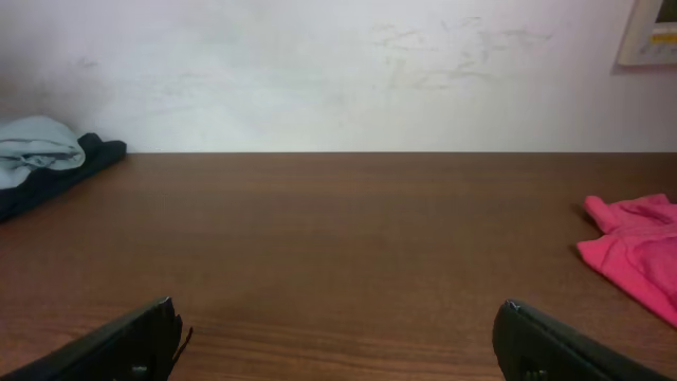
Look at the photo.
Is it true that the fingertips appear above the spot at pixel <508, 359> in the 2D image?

Yes.

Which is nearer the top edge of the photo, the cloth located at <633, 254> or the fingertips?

The cloth located at <633, 254> is nearer the top of the photo than the fingertips.

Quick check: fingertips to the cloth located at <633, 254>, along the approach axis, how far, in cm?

Something like 20.5 cm.

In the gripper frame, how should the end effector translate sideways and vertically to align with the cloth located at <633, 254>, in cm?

The gripper should go 28.8 cm to the right and 12.4 cm down.

